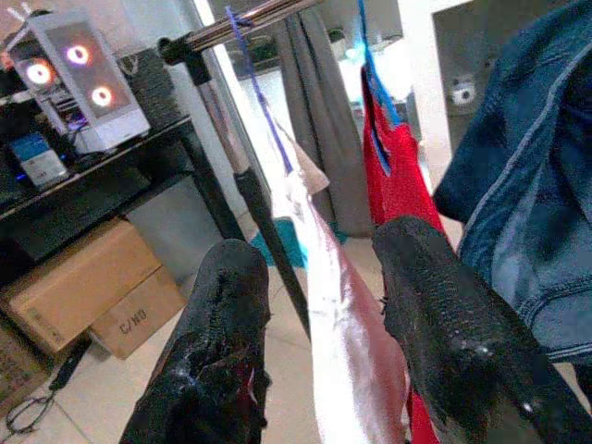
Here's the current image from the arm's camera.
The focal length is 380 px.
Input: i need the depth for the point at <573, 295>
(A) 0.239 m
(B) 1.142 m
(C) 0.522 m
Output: A
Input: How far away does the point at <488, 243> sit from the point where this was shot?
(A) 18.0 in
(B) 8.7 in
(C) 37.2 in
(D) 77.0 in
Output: B
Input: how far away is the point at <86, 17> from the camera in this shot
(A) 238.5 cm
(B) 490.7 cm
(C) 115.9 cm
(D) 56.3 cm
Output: C
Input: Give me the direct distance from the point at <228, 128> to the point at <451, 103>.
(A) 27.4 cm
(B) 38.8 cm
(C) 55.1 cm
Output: C
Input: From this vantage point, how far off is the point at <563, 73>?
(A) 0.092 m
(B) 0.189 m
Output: B
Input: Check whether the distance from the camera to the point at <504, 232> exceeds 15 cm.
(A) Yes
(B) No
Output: A
